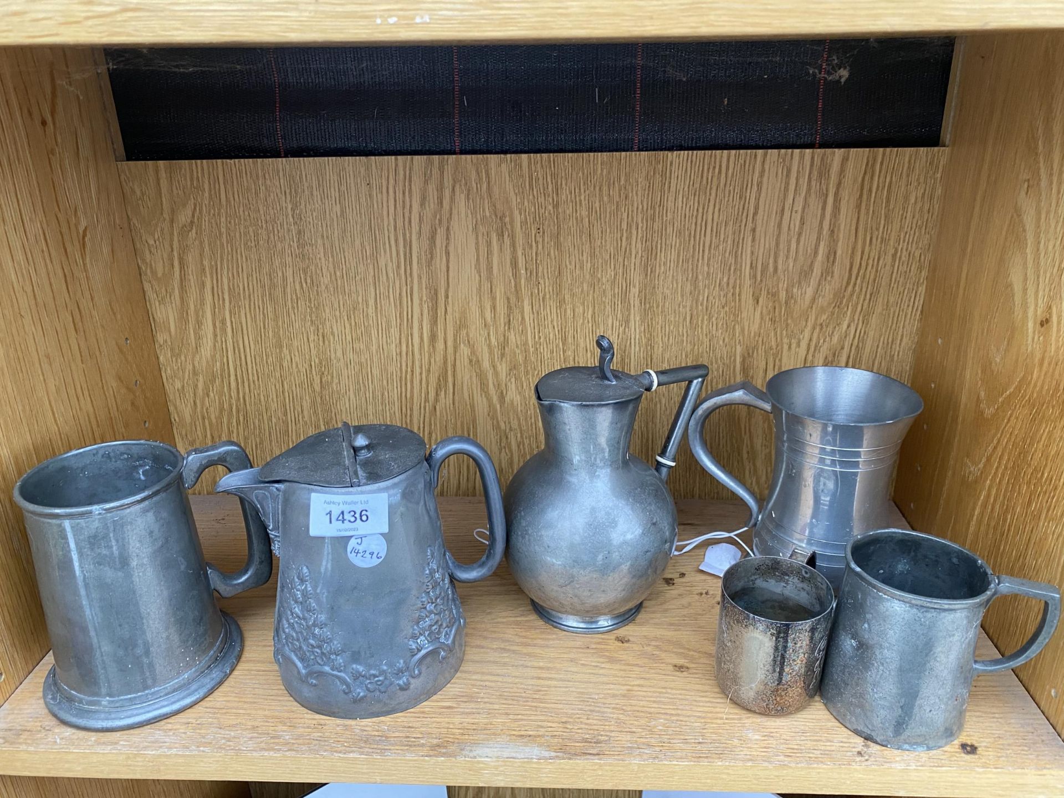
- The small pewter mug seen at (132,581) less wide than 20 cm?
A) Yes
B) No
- A)
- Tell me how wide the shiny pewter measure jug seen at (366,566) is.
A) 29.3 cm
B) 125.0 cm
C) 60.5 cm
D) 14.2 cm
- D)
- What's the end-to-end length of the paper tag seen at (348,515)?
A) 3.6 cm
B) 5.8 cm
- A)
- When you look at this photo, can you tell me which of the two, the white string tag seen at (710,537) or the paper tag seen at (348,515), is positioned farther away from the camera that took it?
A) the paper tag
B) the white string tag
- B)
